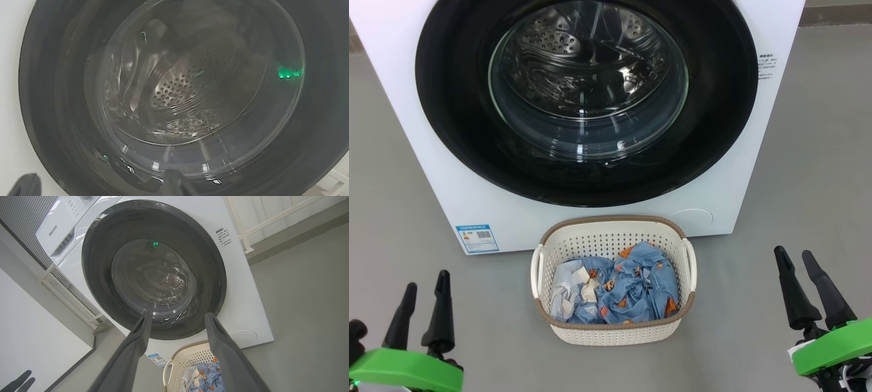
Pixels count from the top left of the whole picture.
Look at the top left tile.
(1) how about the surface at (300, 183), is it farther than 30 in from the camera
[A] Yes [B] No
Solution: B
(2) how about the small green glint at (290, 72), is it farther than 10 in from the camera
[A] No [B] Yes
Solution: B
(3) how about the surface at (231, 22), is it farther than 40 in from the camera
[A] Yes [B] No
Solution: B
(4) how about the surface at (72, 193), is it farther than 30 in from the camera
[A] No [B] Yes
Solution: A
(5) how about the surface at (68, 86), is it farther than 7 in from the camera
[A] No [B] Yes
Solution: B
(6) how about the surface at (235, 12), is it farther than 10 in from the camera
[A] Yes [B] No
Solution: A
